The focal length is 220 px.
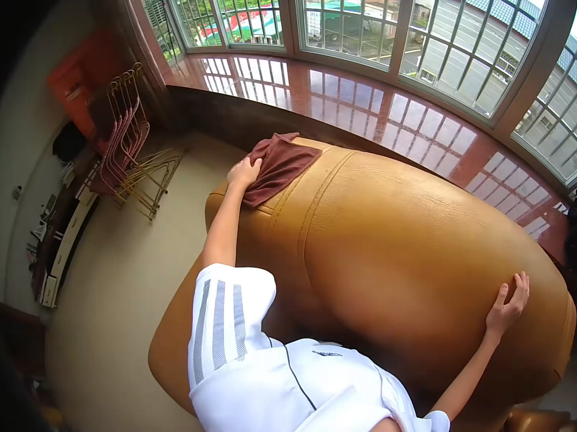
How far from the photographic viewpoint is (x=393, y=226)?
0.343 meters

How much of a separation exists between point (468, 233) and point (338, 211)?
0.806 ft

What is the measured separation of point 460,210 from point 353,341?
0.365 m

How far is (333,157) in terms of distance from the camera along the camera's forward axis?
1.533ft

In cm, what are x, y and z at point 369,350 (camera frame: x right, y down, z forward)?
(17.1, 30.2, 40.7)

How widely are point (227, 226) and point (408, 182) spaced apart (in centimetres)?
33.7

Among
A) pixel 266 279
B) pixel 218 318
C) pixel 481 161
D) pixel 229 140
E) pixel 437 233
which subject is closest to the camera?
pixel 218 318

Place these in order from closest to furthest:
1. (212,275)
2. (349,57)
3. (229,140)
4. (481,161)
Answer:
(212,275) < (481,161) < (349,57) < (229,140)

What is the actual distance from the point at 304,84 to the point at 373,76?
1.952ft

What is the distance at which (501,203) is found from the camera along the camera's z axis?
1121 mm

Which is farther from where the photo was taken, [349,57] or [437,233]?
[349,57]

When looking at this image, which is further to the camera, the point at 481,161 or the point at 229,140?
the point at 229,140

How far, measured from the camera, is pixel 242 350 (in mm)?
153

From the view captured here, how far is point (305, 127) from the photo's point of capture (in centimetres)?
105.4

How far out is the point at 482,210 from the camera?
0.306 metres

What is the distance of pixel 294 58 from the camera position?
125.4 cm

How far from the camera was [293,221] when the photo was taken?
1.380 ft

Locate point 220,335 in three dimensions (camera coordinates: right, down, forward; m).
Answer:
(-0.060, 0.099, 0.162)

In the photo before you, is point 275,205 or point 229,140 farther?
point 229,140

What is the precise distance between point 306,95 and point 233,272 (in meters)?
1.711

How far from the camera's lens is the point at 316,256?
40.4 centimetres

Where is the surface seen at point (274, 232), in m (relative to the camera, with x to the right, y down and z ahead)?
(-0.028, 0.033, 0.434)

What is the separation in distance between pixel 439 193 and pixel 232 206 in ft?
1.284
